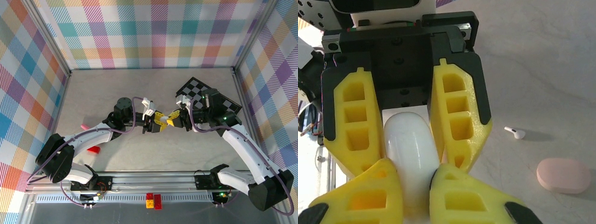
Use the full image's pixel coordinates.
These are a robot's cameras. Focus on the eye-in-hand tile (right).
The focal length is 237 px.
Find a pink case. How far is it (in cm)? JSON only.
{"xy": [563, 175], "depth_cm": 29.9}
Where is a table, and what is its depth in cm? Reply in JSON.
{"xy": [559, 64], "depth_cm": 44.4}
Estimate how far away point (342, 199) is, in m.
0.065
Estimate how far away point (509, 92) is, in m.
0.436
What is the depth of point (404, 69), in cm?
15.2
